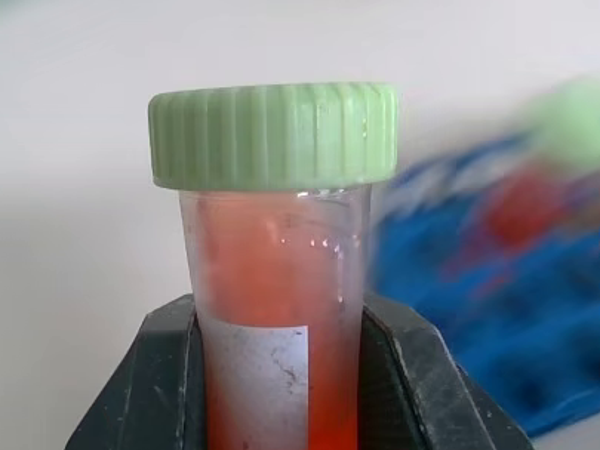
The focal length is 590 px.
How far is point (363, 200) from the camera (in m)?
0.076
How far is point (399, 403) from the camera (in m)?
0.067
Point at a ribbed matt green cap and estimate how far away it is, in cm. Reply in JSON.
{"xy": [286, 136], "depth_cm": 6.7}
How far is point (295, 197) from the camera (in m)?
0.071
